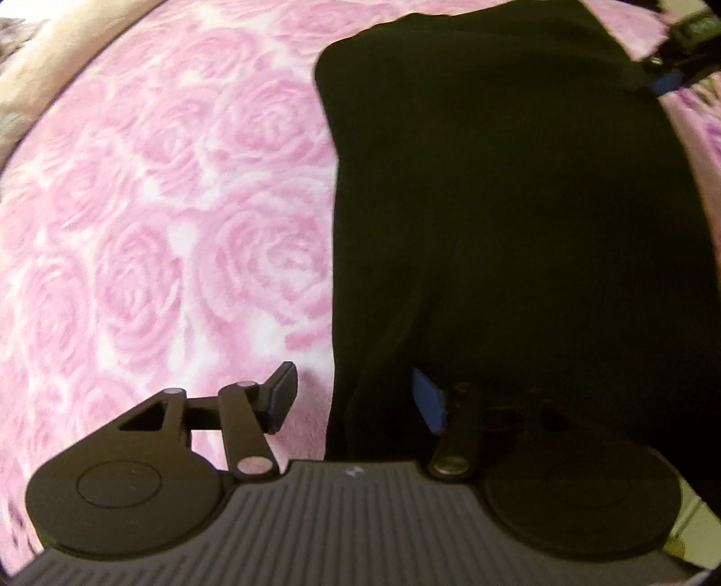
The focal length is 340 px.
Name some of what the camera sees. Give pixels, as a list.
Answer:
- black garment (517, 225)

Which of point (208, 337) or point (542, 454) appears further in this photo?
point (208, 337)

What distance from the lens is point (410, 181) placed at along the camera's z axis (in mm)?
165

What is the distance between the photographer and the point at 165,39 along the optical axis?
282 mm

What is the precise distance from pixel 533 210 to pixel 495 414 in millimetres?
100

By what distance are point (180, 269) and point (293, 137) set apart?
13.0 cm

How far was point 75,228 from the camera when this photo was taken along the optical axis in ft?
0.796

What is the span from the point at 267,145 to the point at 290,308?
129 mm

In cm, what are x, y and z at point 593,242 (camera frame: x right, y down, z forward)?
(10.8, -2.5, 12.7)

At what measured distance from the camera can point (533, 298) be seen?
0.136 meters

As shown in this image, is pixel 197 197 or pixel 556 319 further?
pixel 197 197

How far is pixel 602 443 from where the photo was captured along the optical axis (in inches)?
2.21

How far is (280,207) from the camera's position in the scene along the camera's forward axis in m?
0.222

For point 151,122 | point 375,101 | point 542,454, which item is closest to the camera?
point 542,454

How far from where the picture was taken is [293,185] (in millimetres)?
225

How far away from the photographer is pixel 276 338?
20.5cm

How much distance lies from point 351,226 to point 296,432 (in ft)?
0.407

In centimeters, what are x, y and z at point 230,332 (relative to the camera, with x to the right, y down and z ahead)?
(-8.4, 2.3, 20.9)
